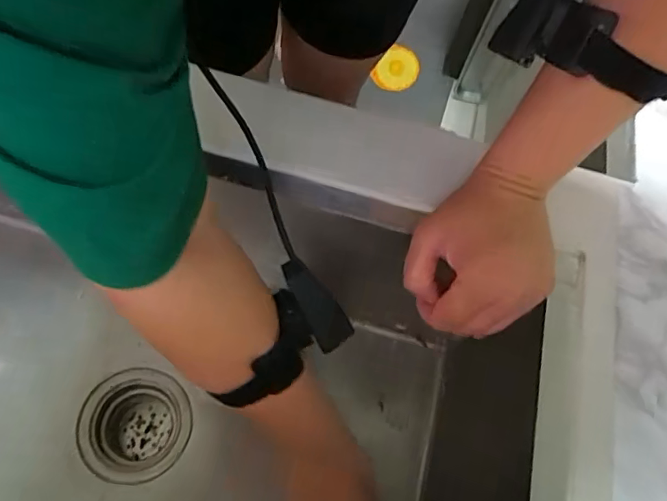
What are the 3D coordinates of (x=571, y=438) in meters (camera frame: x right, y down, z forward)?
(0.157, 0.124, 0.332)

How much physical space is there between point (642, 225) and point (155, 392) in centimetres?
46.6

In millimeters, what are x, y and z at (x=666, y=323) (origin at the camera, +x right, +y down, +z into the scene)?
(240, 54, 373)

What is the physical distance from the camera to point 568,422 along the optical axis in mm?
341

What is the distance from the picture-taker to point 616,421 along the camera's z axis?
1.102 ft

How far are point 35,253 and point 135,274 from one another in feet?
1.186

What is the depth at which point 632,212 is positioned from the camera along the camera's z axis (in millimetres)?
416

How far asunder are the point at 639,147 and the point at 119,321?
516 mm

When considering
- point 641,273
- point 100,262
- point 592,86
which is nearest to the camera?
point 100,262

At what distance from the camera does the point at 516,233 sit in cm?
33.8

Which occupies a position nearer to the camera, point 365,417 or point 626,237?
point 626,237

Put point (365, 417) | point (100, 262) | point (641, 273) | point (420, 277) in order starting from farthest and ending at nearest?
1. point (365, 417)
2. point (641, 273)
3. point (420, 277)
4. point (100, 262)

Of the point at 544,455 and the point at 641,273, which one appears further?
the point at 641,273

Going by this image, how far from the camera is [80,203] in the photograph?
223 mm

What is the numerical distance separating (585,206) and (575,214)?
0.43 inches

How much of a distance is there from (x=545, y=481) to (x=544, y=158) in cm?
21.1

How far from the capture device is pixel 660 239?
408mm

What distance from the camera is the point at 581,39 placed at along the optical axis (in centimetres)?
31.0

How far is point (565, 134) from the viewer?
12.70 inches

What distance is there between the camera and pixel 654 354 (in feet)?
1.186

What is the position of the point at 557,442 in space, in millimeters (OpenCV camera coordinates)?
(150, 130, 339)

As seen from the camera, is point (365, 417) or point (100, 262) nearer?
point (100, 262)

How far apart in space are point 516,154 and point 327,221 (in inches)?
8.85
